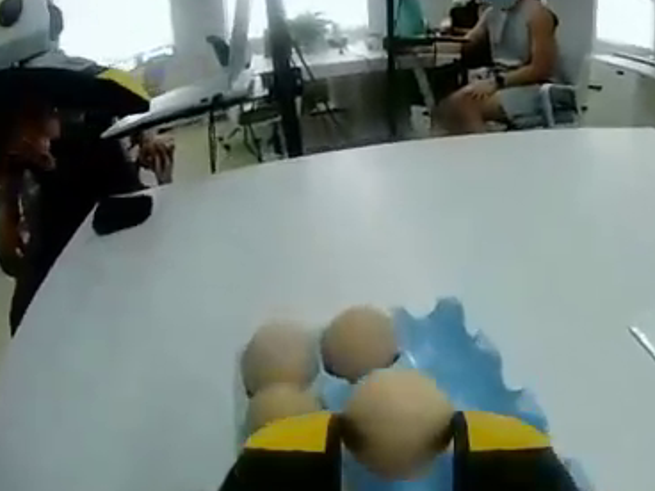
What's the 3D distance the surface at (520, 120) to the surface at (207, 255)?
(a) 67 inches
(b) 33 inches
a
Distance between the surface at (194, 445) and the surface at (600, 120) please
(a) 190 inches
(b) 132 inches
b
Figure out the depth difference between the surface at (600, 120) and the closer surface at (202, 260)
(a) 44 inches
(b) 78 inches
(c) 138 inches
b
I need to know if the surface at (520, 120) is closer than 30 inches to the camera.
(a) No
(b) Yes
a
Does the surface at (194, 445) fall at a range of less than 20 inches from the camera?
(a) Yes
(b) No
a
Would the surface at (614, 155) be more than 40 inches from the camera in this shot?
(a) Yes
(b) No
b
